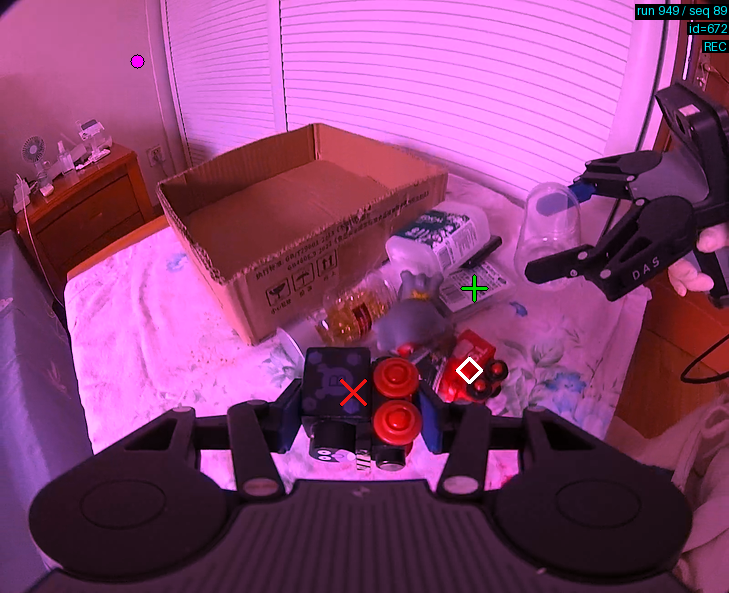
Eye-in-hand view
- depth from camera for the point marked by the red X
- 133 millimeters
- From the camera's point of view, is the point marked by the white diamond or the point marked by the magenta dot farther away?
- the point marked by the magenta dot
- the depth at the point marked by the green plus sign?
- 310 millimeters
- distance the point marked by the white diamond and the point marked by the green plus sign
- 108 millimeters
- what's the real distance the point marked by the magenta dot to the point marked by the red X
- 1592 millimeters
